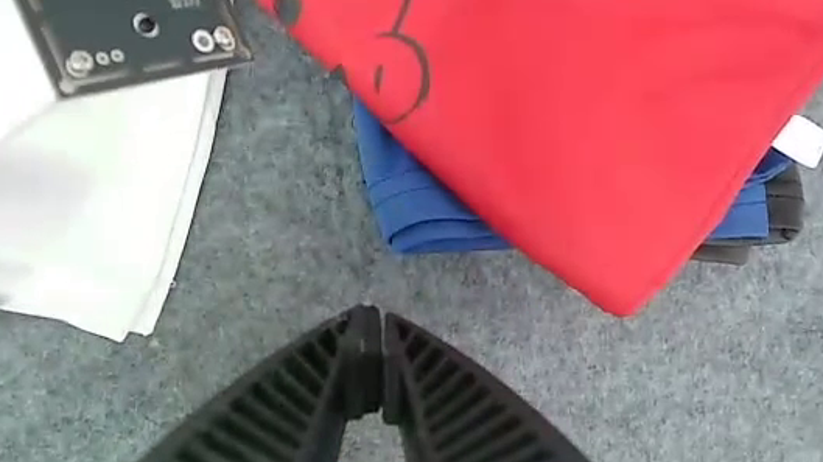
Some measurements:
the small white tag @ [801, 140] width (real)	0.016 m.
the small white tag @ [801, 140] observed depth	0.226 m.
